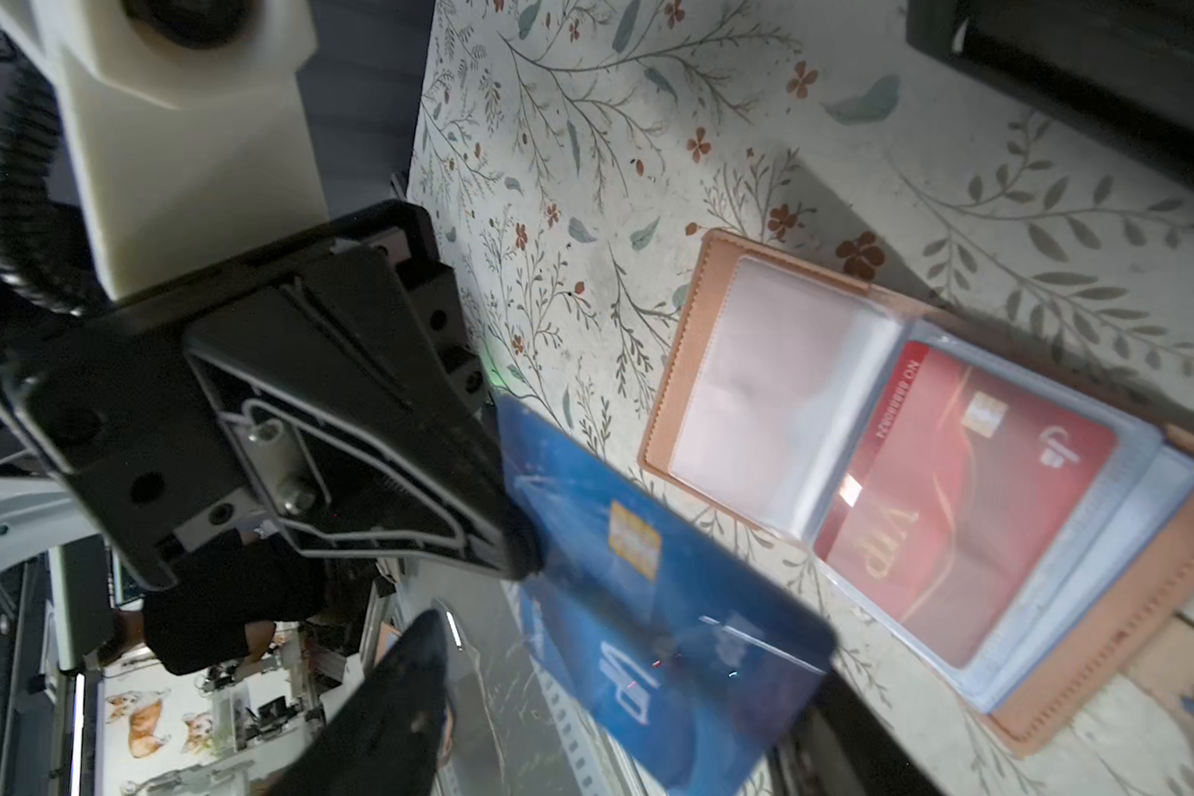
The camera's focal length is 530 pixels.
[INFO] max dimension of the red VIP credit card at x=972, y=467: 8 cm
[INFO] the red VIP credit card at x=972, y=467 distance from viewpoint: 16 cm
